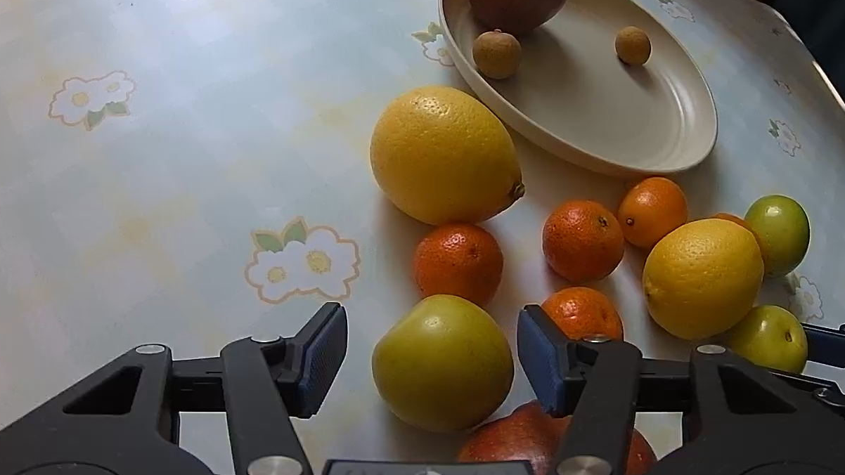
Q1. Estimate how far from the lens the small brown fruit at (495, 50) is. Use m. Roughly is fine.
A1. It's about 0.28 m away.

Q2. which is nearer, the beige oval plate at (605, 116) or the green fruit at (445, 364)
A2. That's the green fruit.

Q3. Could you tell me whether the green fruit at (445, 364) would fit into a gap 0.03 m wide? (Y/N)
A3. N

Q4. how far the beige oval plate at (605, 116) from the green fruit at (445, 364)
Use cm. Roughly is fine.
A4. Roughly 21 cm in a straight line.

